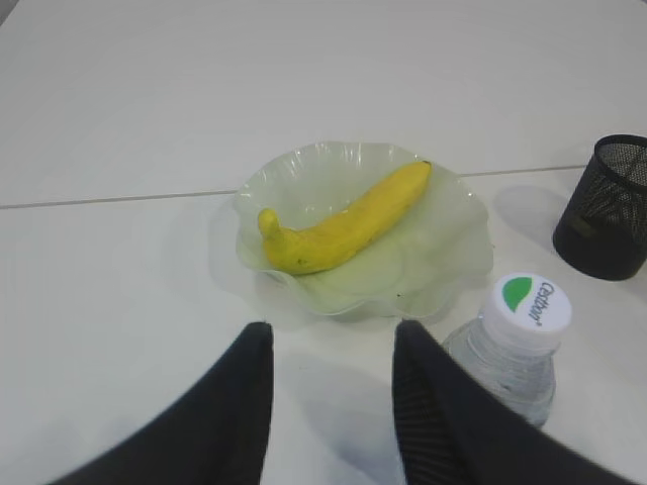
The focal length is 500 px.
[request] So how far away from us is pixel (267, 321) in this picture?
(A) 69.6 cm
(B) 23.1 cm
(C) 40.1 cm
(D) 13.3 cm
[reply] C
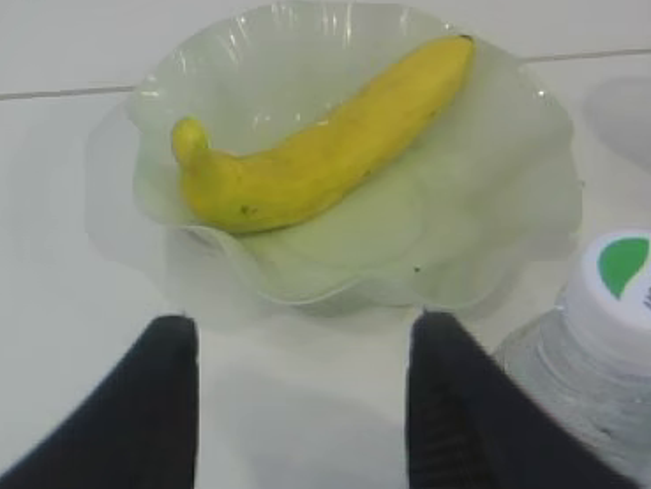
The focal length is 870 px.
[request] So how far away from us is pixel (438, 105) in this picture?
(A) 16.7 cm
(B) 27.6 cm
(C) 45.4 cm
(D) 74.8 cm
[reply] C
